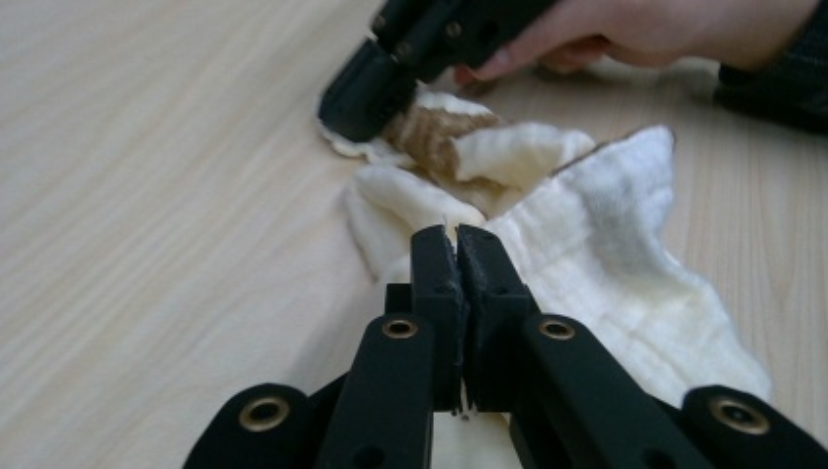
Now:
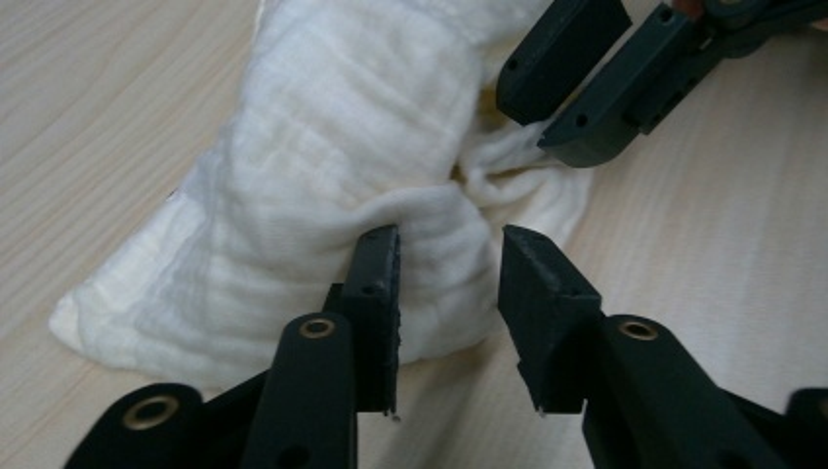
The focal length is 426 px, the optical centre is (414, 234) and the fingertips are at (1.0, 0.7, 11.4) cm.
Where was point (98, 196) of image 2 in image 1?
[108, 266]
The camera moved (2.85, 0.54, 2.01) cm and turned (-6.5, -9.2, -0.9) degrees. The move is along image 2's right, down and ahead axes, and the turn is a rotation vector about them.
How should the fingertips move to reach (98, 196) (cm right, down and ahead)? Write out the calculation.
In image 1: (108, 266)
Lens distortion: small
Without the rotation = (108, 266) rotated by (6.5, 9.2, 0.9) degrees = (202, 213)
Parallax in x = 202 - 98 = 104 px
Pixels from centre = 202 - 414 = -212 px
Depth = (focal length * move right - pixels from centre * move ahead) / parallax = (426 * 2.85 - (-212) * 2.01) / 104 = (1214.1 - (-426.12)) / 104 = 1640.22 / 104 = 15.8 cm
Right of the camera ≈ -11.9 cm
Down from the camera ≈ -1.5 cm
From the fingertips = (right, down, depth) - fingertips = (-11.9, -1.5, 15.8) - (1.0, 0.7, 11.4) = (-12.9, -2.2, 4.4) cm
Is that point where the fingertips would close? no
